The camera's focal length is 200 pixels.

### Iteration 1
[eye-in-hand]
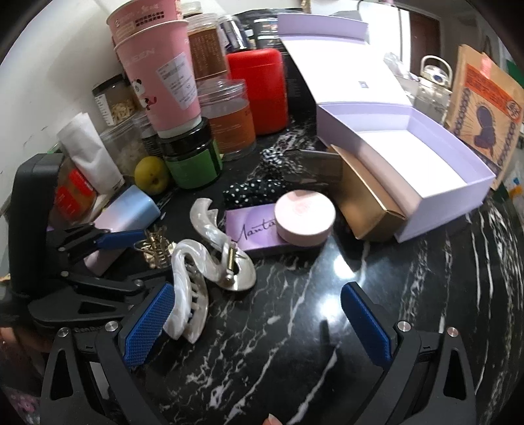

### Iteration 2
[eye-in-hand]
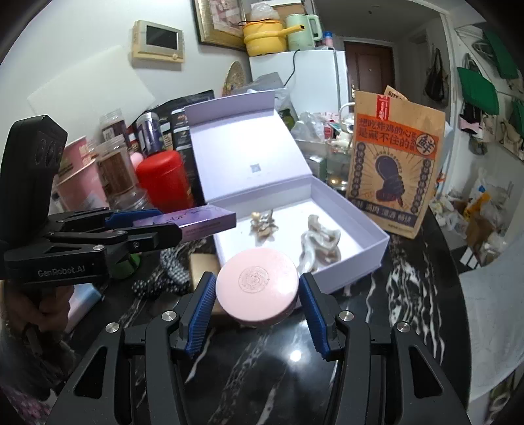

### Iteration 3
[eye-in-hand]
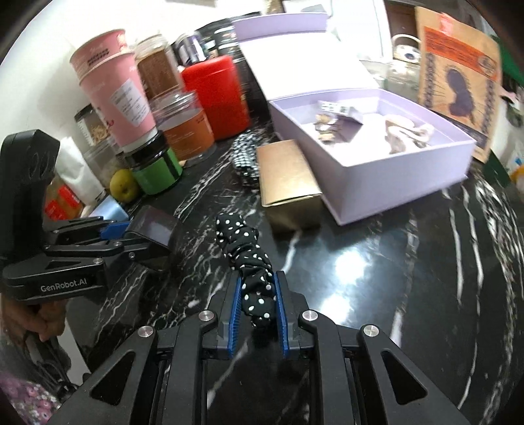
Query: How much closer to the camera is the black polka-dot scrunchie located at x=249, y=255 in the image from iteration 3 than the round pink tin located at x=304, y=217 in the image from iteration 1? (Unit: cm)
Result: 3.2 centimetres.
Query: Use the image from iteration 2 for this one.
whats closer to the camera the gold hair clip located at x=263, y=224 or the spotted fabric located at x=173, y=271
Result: The spotted fabric.
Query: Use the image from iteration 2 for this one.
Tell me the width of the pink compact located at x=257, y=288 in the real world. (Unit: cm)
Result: 4.8 centimetres.
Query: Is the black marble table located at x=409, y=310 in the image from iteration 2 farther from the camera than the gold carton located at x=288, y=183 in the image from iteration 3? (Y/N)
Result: Y.
